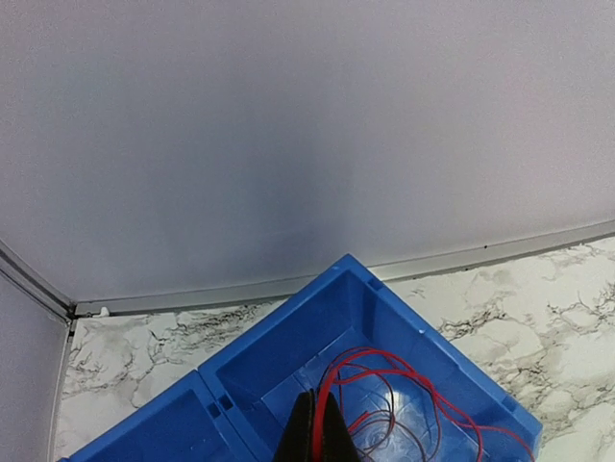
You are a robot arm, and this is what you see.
Between pixel (274, 180) and the blue bin near (348, 264), how far is it, in cm?
=> About 9.4 cm
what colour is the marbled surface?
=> white with grey-brown veins
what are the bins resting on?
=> the bins are on a marble-patterned surface.
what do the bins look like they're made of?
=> they look like they're made of plastic.
